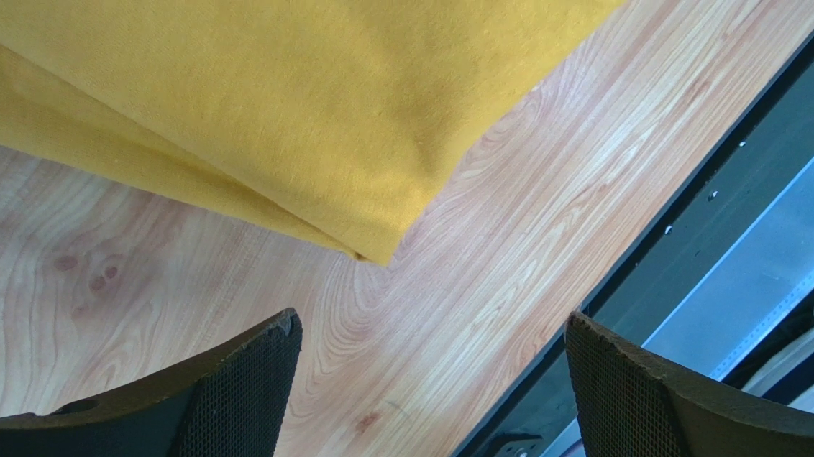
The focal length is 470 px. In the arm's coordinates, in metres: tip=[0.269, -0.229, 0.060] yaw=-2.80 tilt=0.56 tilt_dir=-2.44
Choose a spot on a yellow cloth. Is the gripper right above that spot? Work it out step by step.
Yellow cloth: pixel (291, 112)
Where the gripper would land: (369, 243)
Offset right in the picture ≈ -0.020 m
Offset up in the picture ≈ 0.056 m
Picture right, in the arm's axes = (cos(yaw), sin(yaw)) = (cos(-2.80), sin(-2.80)) = (-0.942, -0.335)
Picture up, in the arm's axes = (-sin(yaw), cos(yaw)) = (0.335, -0.942)
Move = offset right × picture right + offset up × picture up = -0.020 × (-0.942, -0.335) + 0.056 × (0.335, -0.942) = (0.038, -0.046) m
Target = tip + move = (0.269, -0.229) + (0.038, -0.046) = (0.307, -0.275) m
Length of the move = √(0.038² + (-0.046)²) = 0.060 m
Lined up (within 0.02 m)? 0.060 ≥ 0.02, so no
